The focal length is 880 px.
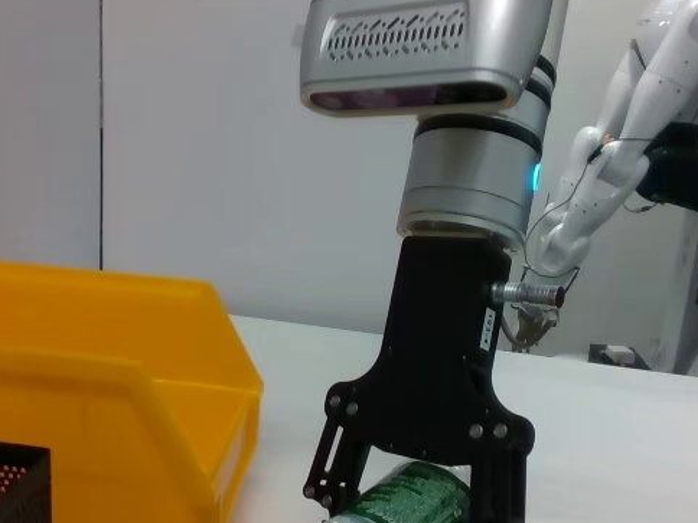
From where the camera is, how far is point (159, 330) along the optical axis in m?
0.498

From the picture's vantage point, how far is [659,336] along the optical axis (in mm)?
2224

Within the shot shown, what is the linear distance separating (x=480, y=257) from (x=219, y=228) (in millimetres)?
530

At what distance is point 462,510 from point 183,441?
12.2 cm

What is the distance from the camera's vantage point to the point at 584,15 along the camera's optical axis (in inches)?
94.31

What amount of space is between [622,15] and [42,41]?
196.7 centimetres

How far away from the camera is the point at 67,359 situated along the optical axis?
1.202ft

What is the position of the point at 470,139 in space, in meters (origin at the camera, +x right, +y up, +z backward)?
(0.049, 0.049, -0.358)

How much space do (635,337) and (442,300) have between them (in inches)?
84.24

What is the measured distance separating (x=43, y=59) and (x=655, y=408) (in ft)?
1.864

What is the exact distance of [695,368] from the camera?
1971mm

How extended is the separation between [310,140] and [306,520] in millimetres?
431

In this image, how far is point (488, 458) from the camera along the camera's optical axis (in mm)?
345

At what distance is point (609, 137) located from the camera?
205.7 cm

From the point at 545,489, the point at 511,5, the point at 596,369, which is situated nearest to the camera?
the point at 511,5

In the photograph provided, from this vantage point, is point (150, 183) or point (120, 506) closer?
point (120, 506)

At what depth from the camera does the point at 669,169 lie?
6.253ft

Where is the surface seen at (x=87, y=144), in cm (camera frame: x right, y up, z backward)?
(-24.7, 11.1, -82.7)

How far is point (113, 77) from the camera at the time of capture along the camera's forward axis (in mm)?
837

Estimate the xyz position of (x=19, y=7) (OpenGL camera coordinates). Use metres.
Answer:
(-0.258, 0.199, -0.689)

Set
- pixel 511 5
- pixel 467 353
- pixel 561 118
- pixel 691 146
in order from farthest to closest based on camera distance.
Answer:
1. pixel 561 118
2. pixel 691 146
3. pixel 467 353
4. pixel 511 5

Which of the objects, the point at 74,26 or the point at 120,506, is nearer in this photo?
the point at 120,506

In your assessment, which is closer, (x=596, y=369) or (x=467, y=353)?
(x=467, y=353)
